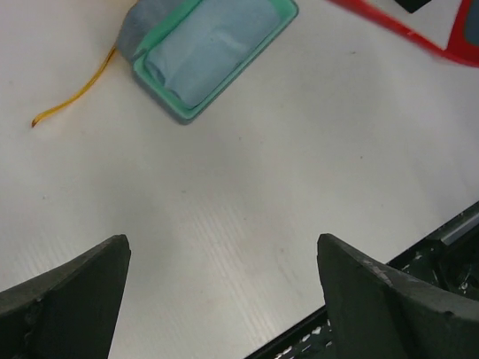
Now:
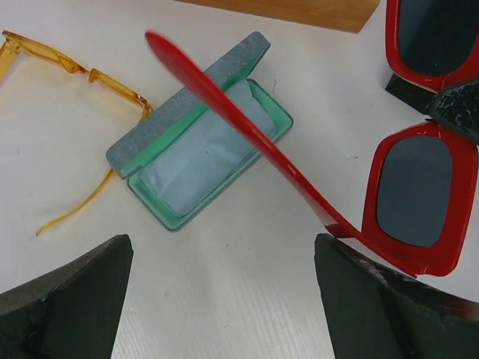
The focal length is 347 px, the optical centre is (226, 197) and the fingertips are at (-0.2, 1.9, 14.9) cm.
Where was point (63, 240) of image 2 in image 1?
[63, 134]
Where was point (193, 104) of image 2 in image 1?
out of view
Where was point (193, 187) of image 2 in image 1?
[201, 77]
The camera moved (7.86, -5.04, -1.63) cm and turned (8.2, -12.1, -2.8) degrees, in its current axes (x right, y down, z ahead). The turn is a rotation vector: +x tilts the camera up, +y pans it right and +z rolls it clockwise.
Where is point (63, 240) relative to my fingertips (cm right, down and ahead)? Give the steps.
In image 1: (63, 134)
Lens distortion: small
Corrected for the turn = (63, 134) rotated by (-8.2, 12.1, 2.8) degrees = (149, 182)
Shift in x = 149 - 63 = 86 px
Pixels from centre = 149 - 226 = -77 px
Depth = (focal length · move right - pixels from centre · move ahead) / shift = (347 · 7.86 - (-77) · (-1.63)) / 86 = (2727.42 - 125.51) / 86 = 2601.91 / 86 = 30.3 cm
Right of the camera ≈ -14.4 cm
Down from the camera ≈ 3.8 cm
Offset = (right, down, depth) - fingertips = (-14.4, 3.8, 30.3) - (-0.2, 1.9, 14.9) = (-14.2, 1.9, 15.4) cm
Would closing now pinch that exact spot? no
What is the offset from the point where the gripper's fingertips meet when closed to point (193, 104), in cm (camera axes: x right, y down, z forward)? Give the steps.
In image 1: out of view, so can't triangulate
Depth ≈ 25.8 cm
Right of the camera = (x - centre x) · depth / focal length = (193 - 226) · 25.8 / 347 = -2.5 cm
Down from the camera = (y - centre y) · depth / focal length = (104 - 197) · 25.8 / 347 = -6.9 cm
Offset = (right, down, depth) - fingertips = (-2.5, -6.9, 25.8) - (-0.2, 1.9, 14.9) = (-2.3, -8.8, 10.9) cm
Would closing now pinch that exact spot? no
